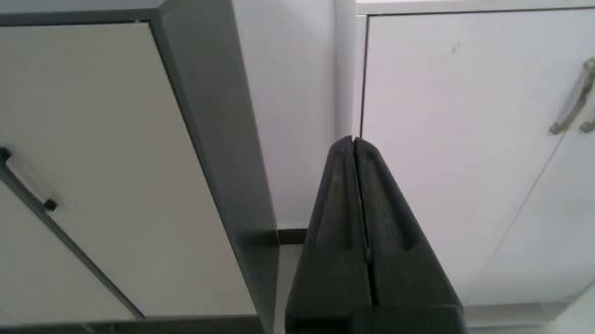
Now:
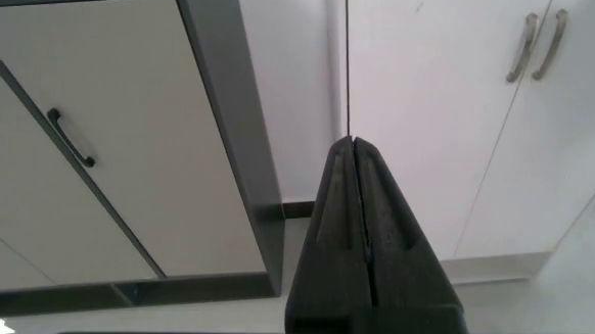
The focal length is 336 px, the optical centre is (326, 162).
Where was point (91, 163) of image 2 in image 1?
[52, 206]
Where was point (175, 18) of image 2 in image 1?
[149, 50]
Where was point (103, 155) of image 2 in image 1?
[66, 197]
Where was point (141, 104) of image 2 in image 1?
[110, 145]
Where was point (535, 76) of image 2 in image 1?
[584, 127]
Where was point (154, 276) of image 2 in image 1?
[131, 316]
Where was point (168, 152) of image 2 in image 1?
[144, 197]
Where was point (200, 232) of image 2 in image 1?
[183, 276]
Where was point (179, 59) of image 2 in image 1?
[155, 97]
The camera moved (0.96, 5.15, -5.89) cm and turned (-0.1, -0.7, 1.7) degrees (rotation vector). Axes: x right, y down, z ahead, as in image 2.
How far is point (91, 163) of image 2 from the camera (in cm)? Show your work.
Match in image 1: (52, 206)
Lens distortion: small
Without the rotation = (52, 206) rotated by (0.1, 0.7, -1.7) degrees = (60, 213)
Disparity in y = 213 - 163 = 50 px
Pixels from centre = 213 - 162 = 51 px
Depth = (focal length * move down - pixels from centre * move ahead) / disparity = (336 * 5.15 - 51 * (-5.89)) / 50 = (1730.4 - (-300.39)) / 50 = 2030.79 / 50 = 40.6 cm
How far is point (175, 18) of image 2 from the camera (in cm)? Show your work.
Match in image 1: (149, 50)
Lens distortion: small
Without the rotation = (149, 50) rotated by (0.1, 0.7, -1.7) degrees = (151, 55)
Disparity in y = 55 - 18 = 37 px
Pixels from centre = 55 - 162 = -107 px
Depth = (focal length * move down - pixels from centre * move ahead) / disparity = (336 * 5.15 - (-107) * (-5.89)) / 37 = (1730.4 - 630.23) / 37 = 1100.17 / 37 = 29.7 cm
